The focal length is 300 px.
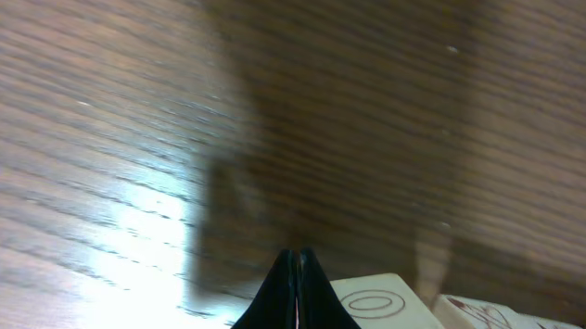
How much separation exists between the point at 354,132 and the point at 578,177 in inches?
3.29

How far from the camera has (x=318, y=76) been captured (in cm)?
9.4

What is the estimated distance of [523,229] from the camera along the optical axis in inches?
4.24

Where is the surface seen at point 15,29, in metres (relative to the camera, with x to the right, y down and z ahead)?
(-0.080, -0.039, 0.085)

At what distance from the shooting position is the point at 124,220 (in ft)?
0.312

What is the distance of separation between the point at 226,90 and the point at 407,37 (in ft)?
0.195

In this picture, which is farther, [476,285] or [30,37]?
[476,285]

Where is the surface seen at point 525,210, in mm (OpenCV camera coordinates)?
(83, 16, 107)

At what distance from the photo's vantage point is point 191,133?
3.67 inches

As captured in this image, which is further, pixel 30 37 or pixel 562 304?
pixel 562 304

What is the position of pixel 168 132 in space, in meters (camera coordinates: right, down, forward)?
(-0.039, -0.010, 0.093)

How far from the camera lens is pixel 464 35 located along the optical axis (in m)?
0.097

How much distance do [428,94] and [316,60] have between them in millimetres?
39

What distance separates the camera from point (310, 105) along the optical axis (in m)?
0.095

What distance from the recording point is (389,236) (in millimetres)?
103

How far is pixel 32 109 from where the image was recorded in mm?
88

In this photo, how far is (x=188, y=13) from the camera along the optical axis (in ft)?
0.291

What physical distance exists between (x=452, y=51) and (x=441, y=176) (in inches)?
1.62

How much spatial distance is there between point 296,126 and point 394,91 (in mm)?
34

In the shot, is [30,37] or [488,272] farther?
[488,272]
